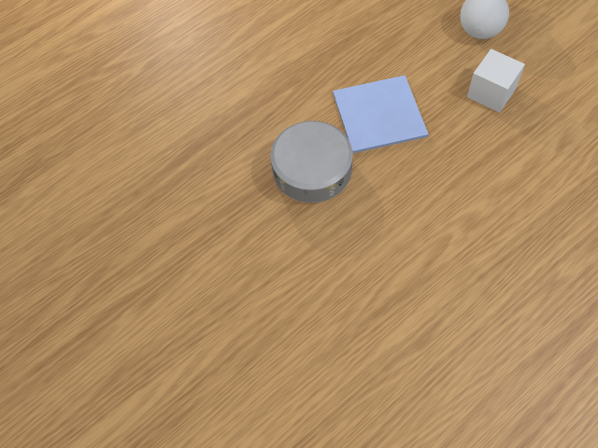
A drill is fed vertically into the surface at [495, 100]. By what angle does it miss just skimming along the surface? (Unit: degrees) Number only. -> 0
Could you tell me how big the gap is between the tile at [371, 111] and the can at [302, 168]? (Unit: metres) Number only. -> 0.006
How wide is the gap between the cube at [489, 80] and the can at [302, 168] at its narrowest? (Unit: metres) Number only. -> 0.155
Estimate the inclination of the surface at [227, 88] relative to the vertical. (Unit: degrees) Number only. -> 90
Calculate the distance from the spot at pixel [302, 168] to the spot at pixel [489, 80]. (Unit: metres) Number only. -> 0.224
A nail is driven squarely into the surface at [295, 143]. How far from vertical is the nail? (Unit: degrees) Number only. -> 0
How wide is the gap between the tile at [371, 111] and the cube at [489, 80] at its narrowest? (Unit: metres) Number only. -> 0.059
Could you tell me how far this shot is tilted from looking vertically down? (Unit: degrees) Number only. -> 28
